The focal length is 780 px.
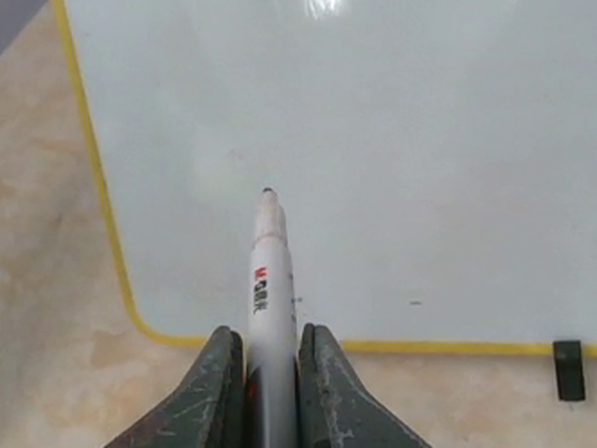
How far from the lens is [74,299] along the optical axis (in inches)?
21.43

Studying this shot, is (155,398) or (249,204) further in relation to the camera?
(155,398)

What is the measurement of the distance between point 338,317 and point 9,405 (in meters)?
0.242

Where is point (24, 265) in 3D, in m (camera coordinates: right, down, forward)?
(-0.205, 0.031, 0.580)

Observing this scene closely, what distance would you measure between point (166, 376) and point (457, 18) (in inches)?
10.88

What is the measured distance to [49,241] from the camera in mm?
586

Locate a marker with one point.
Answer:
(268,277)

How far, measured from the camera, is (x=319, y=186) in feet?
1.293

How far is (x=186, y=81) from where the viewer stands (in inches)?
15.68

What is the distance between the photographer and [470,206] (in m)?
0.372

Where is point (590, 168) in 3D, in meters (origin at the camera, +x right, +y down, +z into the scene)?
(0.131, -0.025, 0.348)

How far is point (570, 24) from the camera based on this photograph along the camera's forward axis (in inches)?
13.04

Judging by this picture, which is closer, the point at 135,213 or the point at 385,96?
the point at 385,96

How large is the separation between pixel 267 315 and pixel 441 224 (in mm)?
248

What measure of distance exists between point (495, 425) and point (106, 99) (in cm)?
26.6

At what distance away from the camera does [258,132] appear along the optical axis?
15.54 inches

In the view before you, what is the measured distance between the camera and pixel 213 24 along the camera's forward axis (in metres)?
0.384
